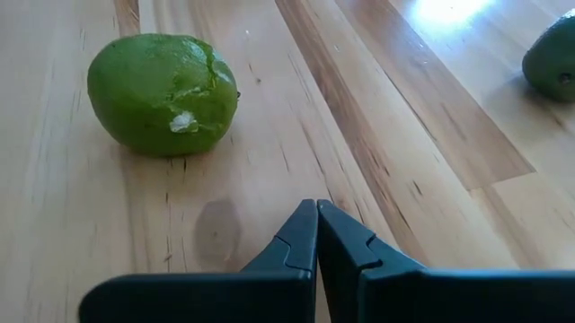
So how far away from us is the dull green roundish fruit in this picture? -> 10.2 cm
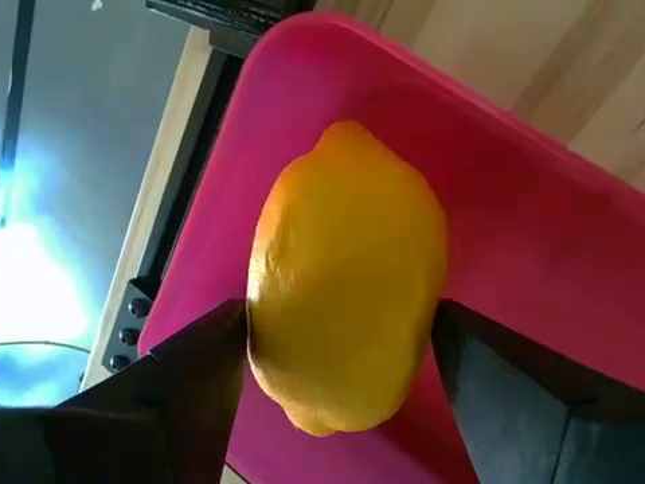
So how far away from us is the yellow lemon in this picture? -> 8.9 cm
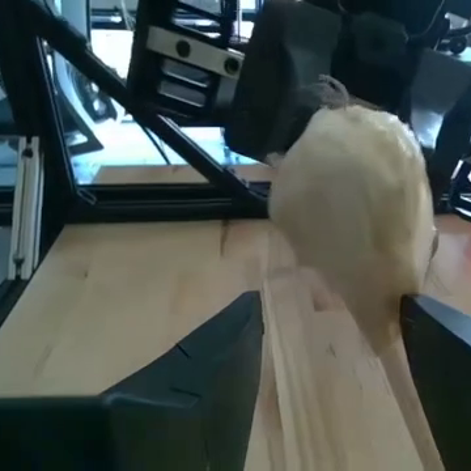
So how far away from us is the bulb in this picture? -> 10.5 cm
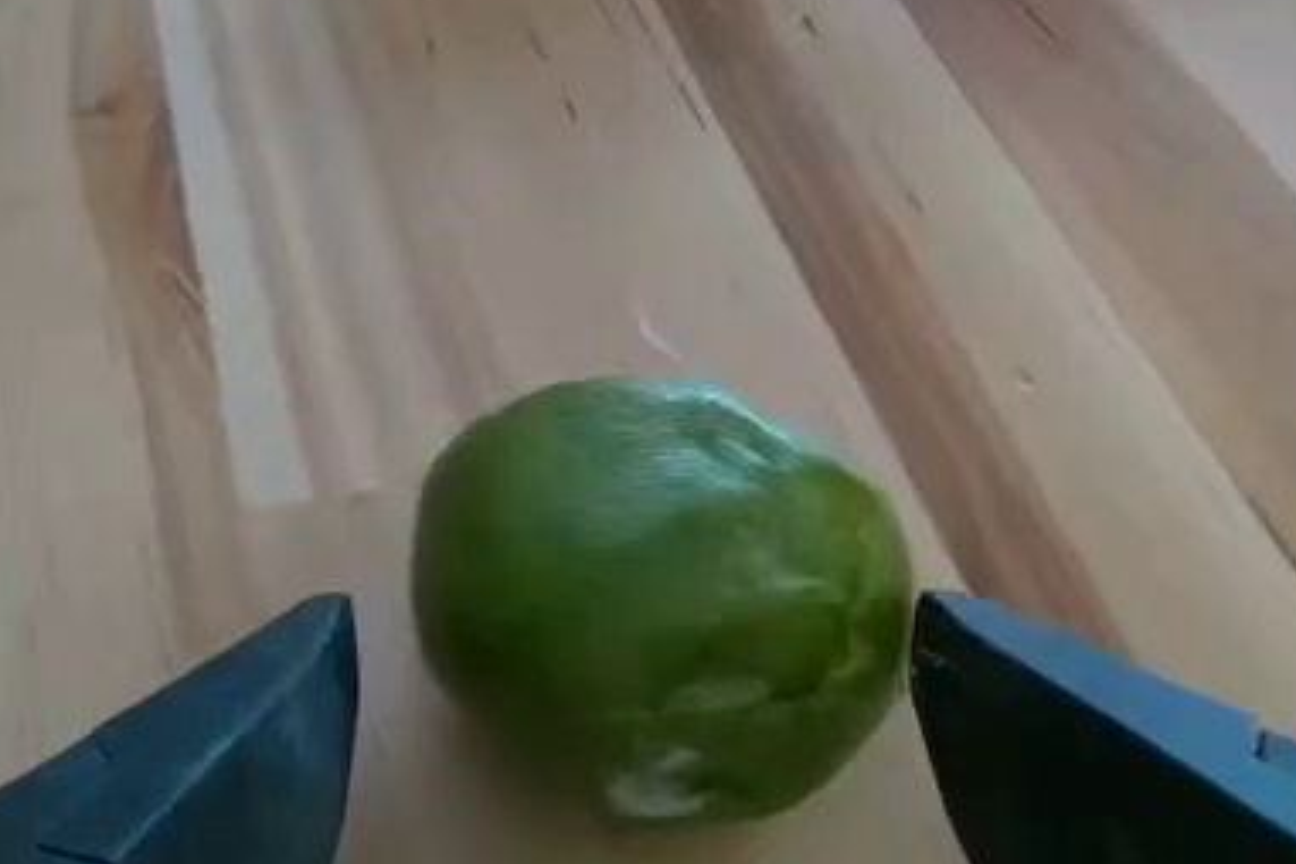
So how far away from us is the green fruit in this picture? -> 9.8 cm
